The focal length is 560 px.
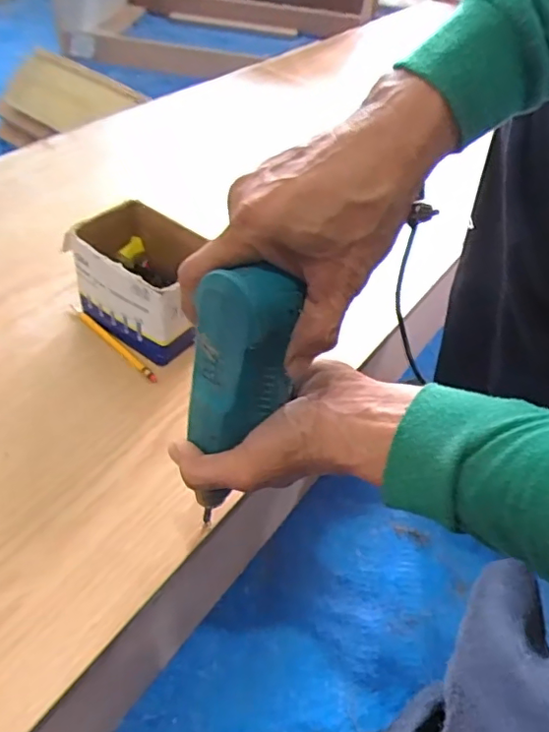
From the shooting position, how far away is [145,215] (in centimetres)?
60.0

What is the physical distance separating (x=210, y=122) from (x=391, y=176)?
35.40 inches

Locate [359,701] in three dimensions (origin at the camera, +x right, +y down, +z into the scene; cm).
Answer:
(8.2, 32.5, 54.4)

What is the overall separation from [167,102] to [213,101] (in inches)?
4.41

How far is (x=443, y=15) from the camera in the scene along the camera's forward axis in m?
1.65

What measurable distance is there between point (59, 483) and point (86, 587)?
0.316ft

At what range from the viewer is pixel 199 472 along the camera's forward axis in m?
0.36

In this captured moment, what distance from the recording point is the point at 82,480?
49.1 centimetres

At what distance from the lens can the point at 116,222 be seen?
0.59 meters

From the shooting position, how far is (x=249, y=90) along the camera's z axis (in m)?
1.13

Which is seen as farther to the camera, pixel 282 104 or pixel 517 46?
pixel 282 104

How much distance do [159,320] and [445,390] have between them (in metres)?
0.30

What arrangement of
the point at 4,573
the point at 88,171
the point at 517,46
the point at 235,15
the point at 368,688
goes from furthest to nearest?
1. the point at 235,15
2. the point at 88,171
3. the point at 368,688
4. the point at 4,573
5. the point at 517,46

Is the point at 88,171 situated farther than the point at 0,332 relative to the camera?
Yes

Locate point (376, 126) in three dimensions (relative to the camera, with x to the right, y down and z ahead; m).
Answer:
(0.053, -0.126, 0.294)

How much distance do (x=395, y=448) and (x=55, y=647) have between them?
286mm

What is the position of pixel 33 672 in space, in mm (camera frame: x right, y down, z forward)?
(-167, 213, 390)

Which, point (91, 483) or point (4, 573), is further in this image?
point (91, 483)

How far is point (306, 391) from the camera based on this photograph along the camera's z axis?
37.3 centimetres

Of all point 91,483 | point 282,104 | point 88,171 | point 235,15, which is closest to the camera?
point 91,483

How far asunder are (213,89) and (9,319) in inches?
27.58

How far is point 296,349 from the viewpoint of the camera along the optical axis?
325 millimetres

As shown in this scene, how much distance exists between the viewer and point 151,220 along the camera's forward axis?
0.60m
